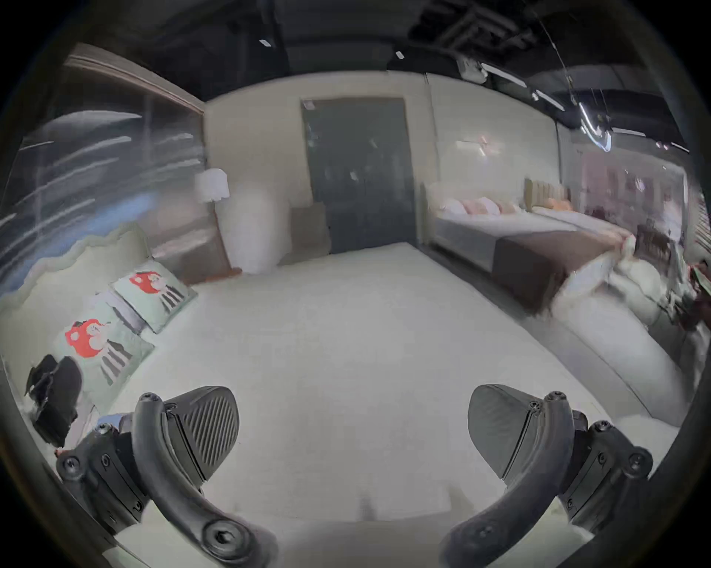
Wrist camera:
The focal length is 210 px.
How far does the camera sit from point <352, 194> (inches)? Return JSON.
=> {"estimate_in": 105.1}
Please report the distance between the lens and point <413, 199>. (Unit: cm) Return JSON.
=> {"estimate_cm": 282.7}
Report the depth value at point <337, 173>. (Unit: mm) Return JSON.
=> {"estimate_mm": 2517}
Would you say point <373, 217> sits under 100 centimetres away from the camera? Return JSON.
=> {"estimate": false}
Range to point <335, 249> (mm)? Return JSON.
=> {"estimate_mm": 2914}
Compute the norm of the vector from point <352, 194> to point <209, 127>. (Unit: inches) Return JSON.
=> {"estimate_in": 92.0}
